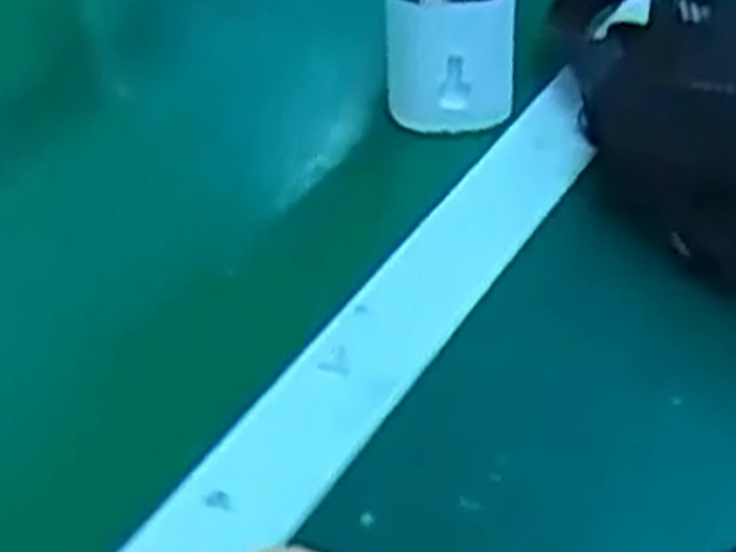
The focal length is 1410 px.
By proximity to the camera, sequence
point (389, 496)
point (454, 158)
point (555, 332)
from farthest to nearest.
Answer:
point (454, 158), point (555, 332), point (389, 496)

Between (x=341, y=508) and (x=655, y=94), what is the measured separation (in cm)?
21.9

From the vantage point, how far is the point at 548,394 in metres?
0.462

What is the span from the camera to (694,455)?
45.0cm

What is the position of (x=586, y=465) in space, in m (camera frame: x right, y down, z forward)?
(0.070, 0.061, 0.450)

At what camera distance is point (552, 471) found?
44.5cm

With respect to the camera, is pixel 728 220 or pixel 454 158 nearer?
pixel 728 220

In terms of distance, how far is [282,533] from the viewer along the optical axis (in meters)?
0.430

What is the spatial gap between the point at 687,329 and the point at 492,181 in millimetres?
128

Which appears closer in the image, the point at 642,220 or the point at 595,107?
the point at 642,220

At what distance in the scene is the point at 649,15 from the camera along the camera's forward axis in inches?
24.67

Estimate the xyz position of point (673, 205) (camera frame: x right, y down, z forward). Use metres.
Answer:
(0.112, -0.026, 0.513)

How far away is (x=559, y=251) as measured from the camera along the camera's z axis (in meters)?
0.514

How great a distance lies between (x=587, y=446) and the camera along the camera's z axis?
1.492 ft

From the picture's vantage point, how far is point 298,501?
0.433m

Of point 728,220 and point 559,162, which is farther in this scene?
point 559,162

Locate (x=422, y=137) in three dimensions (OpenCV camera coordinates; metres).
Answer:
(0.024, -0.061, 0.615)

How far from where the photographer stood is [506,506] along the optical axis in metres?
0.430

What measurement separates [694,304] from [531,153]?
4.94 inches

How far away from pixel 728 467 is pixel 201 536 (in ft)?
0.551

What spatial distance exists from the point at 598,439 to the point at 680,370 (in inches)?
1.44

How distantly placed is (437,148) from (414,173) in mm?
32

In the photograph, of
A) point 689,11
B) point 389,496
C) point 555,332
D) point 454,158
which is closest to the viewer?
point 389,496
